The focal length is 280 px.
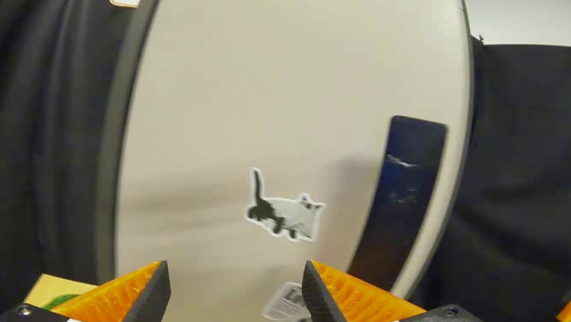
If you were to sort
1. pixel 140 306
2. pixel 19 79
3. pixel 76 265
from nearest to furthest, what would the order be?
pixel 140 306, pixel 19 79, pixel 76 265

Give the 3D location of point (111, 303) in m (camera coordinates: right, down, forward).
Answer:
(-0.067, 0.069, 0.082)

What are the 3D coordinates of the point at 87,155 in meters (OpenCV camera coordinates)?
(-0.405, -0.006, 0.457)

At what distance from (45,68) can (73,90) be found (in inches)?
3.57

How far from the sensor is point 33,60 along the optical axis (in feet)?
1.123

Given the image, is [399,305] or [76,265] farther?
[76,265]

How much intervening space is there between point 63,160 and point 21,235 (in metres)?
0.306

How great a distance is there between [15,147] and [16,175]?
7.8 cm

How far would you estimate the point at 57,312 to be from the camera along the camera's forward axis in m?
0.055

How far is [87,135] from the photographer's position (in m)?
0.447

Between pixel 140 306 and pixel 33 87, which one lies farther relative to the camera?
pixel 33 87

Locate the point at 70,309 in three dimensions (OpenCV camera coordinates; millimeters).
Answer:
(-78, 69, 66)

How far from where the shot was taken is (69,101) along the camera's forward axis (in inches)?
16.13

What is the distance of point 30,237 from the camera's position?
43.8cm

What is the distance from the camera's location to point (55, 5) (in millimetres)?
341

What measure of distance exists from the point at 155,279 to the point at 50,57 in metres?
0.567

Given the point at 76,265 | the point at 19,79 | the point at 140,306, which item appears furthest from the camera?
the point at 76,265

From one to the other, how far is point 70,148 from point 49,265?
40.3 cm

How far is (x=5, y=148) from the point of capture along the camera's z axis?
361mm

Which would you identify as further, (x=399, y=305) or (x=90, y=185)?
(x=90, y=185)

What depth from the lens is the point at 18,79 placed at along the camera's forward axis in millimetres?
334

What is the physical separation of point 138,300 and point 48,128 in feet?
1.772

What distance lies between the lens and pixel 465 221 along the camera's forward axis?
0.273 m
